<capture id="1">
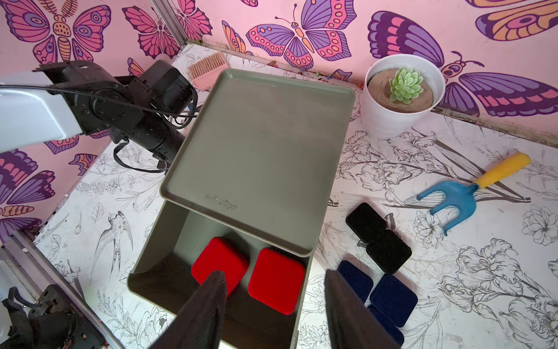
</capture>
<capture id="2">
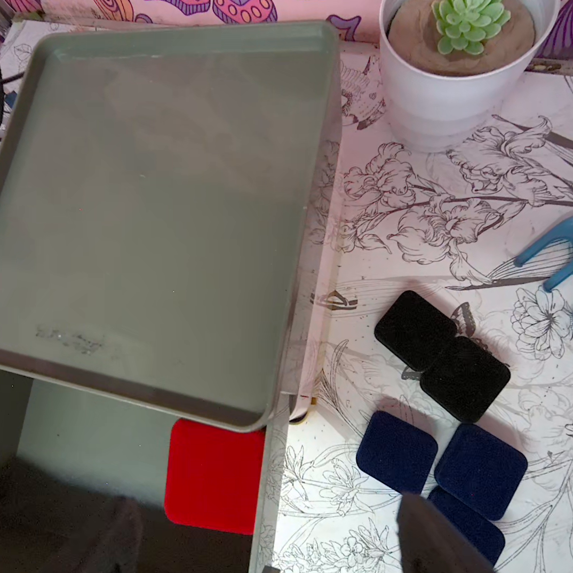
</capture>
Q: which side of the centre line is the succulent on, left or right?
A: right
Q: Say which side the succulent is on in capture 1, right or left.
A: right
